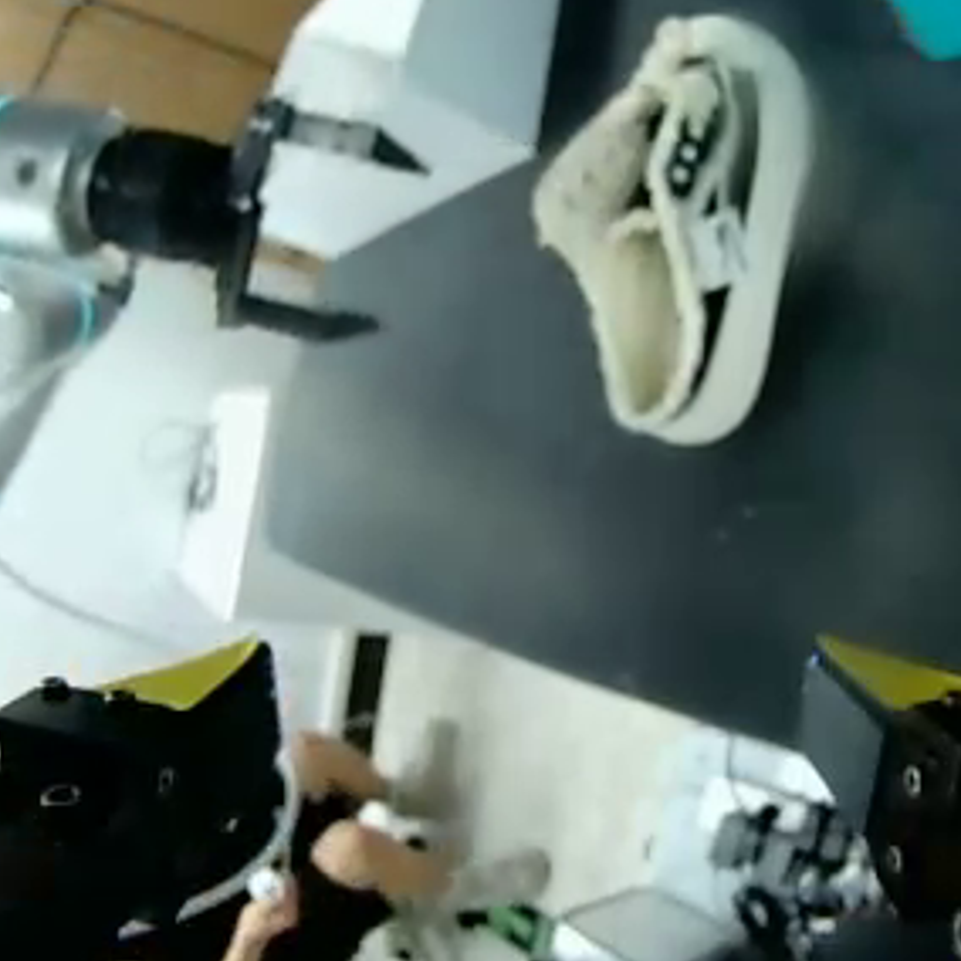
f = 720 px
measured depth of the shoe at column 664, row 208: 12.5in.
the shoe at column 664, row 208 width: 5.5in.
